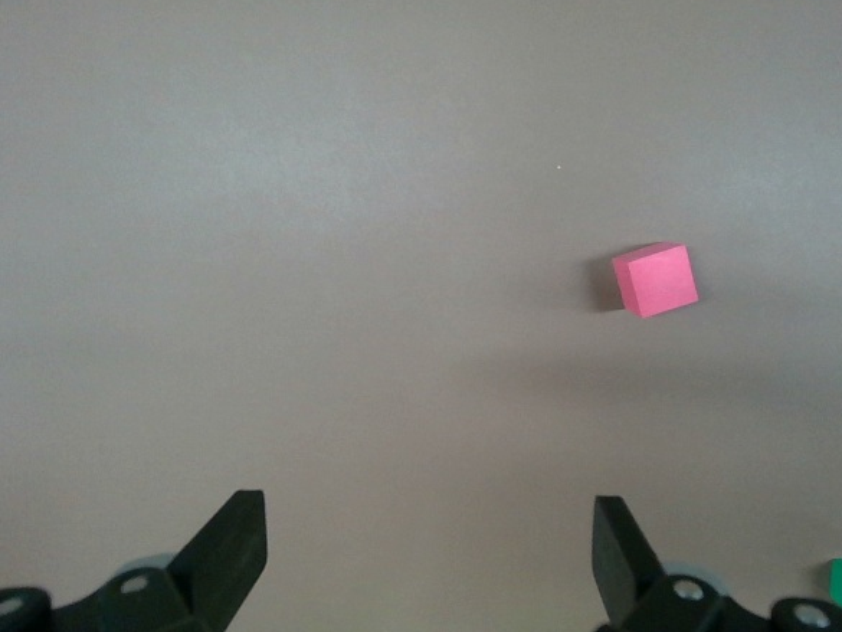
To point directly at the pink cube, which way does the arm need to shift in the wrist camera view, upward or downward?

Up

Is the pink cube on the gripper's right or left side?

Right

After a 21 cm push forward along its pointing axis, is the end effector still shy of the pink cube? (yes/no)

Yes

